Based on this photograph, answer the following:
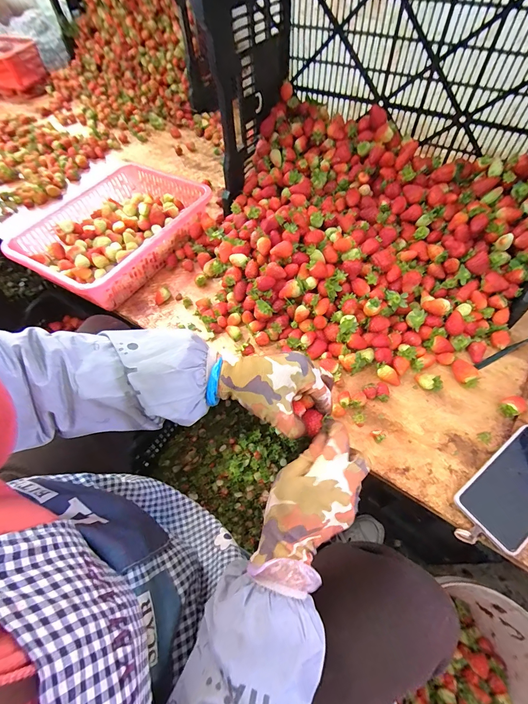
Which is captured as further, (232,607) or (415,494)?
(415,494)

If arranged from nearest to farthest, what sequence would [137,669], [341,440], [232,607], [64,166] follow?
[137,669], [232,607], [341,440], [64,166]

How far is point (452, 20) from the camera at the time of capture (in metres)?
0.50

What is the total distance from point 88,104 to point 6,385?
126.6cm

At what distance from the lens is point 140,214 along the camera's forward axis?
2.232 feet

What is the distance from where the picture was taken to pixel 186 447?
74.5 cm

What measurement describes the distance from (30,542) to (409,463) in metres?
0.42

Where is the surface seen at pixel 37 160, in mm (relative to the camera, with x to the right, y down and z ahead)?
(-602, -506, 878)

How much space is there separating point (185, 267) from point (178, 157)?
1.532 feet

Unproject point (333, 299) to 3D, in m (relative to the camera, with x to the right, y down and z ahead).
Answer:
(0.119, -0.089, 0.552)

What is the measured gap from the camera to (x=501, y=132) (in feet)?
1.82

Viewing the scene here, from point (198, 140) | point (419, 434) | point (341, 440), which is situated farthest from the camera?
point (198, 140)

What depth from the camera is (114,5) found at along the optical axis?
107.5cm

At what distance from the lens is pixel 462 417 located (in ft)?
1.52

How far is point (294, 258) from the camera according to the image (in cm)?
55.5

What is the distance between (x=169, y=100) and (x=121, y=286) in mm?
795

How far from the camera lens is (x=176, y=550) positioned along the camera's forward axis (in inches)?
13.68

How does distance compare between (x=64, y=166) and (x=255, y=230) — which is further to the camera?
(x=64, y=166)

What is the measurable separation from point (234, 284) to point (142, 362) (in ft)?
1.06

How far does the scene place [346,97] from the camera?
2.127ft

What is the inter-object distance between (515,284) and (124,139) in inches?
42.61

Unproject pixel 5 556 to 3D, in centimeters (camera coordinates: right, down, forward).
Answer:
(-14.8, 11.8, 17.7)

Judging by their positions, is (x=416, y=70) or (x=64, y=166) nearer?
(x=416, y=70)
